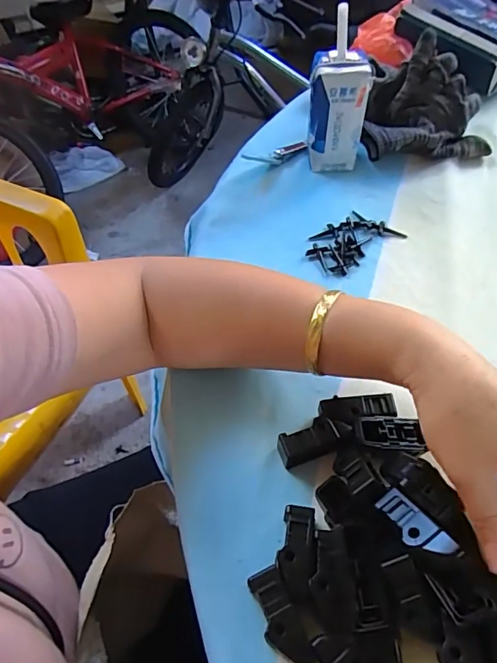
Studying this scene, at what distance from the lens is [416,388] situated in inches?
9.79

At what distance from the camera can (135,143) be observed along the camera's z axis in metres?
2.051

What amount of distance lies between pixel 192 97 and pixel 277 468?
159.5 cm

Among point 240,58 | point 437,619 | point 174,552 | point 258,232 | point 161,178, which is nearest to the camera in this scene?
point 437,619

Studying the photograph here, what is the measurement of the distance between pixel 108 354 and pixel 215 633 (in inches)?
6.95

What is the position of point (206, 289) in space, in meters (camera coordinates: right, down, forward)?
(-0.028, -0.028, 0.314)

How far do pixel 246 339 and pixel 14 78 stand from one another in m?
1.717

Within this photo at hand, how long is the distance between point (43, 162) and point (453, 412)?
168.5 cm

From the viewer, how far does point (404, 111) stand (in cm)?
51.2

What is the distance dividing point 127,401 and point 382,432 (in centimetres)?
104.3

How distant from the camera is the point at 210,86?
1.534 m

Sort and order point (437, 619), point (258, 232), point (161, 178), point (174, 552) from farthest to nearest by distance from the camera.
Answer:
point (161, 178)
point (174, 552)
point (258, 232)
point (437, 619)

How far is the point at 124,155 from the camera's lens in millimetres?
2099

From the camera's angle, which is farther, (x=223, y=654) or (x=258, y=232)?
(x=258, y=232)

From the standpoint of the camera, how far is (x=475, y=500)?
0.236m

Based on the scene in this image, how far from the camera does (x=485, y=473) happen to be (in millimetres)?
231

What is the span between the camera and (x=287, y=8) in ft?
4.239

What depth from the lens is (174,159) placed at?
1.981m

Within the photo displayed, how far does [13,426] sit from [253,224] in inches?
22.72

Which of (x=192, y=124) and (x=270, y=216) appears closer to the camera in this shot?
(x=270, y=216)

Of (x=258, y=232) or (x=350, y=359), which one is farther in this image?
(x=258, y=232)

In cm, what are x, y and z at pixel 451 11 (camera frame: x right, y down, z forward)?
(24.8, -39.1, 58.4)

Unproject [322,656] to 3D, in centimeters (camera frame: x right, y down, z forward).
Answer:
(3.7, 16.2, 23.9)
